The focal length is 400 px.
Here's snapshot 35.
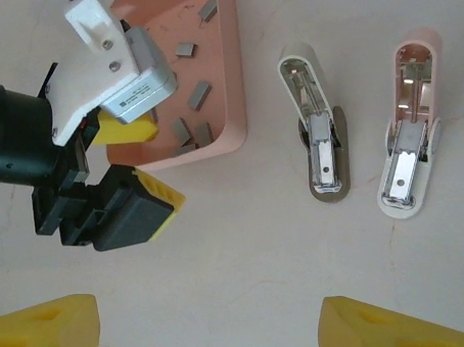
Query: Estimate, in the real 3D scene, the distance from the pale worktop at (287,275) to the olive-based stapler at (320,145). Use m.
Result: 0.098m.
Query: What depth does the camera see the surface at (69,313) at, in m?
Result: 0.077m.
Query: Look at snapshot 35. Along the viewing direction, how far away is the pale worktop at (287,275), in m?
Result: 0.300m.
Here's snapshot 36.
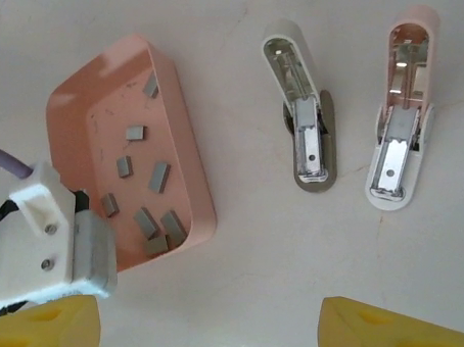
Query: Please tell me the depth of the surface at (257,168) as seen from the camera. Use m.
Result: 0.299m.
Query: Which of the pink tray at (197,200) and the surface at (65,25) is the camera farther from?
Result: The surface at (65,25).
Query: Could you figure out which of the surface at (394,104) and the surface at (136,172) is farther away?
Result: The surface at (136,172).
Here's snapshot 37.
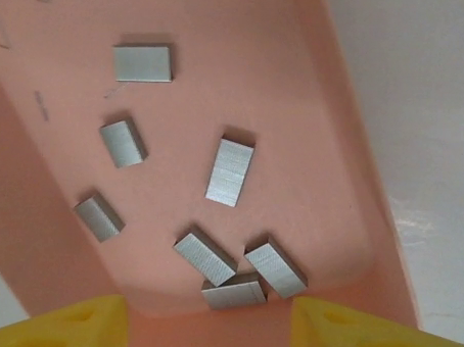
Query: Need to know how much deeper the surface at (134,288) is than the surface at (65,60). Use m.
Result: 0.041m.
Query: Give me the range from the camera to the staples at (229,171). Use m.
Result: 0.153m.
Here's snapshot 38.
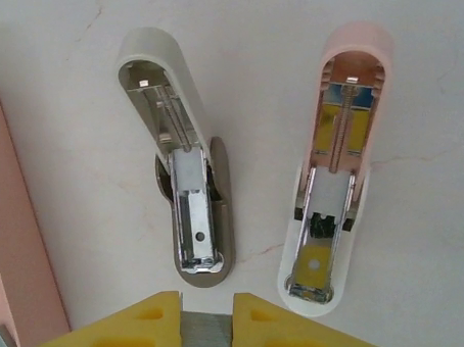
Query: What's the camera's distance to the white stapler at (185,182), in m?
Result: 0.170m.
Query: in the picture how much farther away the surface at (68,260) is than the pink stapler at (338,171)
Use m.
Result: 0.044m.
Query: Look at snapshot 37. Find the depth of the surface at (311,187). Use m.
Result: 0.153m.
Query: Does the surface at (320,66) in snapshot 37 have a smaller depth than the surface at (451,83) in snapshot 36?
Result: Yes.
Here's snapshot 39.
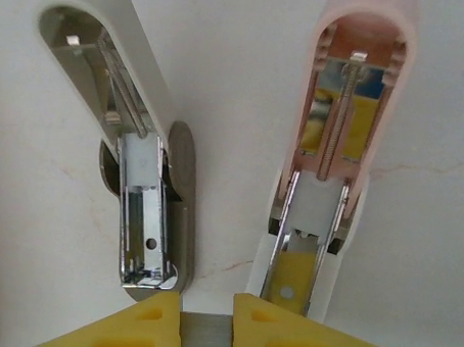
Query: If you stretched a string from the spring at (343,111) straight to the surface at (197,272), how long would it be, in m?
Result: 0.082m.
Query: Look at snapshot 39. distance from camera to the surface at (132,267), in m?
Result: 0.140m.
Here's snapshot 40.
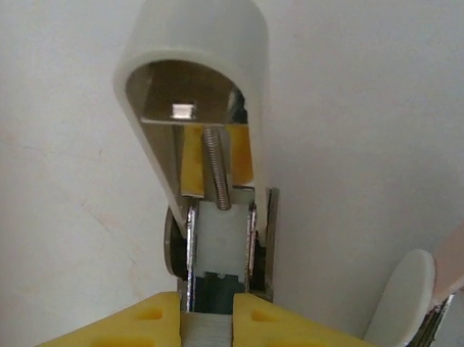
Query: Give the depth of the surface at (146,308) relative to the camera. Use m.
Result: 0.081m.
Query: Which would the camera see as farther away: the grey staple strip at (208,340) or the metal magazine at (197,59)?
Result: The grey staple strip.
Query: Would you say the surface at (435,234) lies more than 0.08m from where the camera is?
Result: Yes.
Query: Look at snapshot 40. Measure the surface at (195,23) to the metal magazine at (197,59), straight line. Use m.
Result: 0.005m.
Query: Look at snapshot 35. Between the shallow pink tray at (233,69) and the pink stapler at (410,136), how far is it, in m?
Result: 0.149m.
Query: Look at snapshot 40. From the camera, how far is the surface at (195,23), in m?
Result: 0.052m.
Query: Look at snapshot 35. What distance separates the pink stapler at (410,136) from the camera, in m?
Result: 0.253m.
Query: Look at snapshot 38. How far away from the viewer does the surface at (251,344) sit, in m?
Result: 0.068m.
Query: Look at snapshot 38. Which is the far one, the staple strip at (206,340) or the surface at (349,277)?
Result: The surface at (349,277).
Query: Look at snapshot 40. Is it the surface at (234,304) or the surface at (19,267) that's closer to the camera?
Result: The surface at (234,304).
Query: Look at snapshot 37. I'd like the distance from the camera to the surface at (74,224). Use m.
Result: 0.170m.
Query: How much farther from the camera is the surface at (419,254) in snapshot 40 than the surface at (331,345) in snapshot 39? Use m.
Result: 0.030m.
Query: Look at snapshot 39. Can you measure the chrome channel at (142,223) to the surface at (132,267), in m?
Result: 0.017m.
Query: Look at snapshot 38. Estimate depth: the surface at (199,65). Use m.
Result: 0.199m.
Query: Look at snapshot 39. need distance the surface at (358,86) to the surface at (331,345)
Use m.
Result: 0.057m.
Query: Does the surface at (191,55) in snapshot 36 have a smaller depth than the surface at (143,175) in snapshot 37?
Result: No.
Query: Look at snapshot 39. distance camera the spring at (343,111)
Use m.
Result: 0.102m.
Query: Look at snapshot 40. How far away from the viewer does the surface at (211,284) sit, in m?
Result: 0.095m.
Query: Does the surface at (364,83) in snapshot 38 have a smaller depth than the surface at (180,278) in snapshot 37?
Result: Yes.
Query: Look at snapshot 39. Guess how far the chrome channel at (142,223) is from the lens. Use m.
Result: 0.137m.
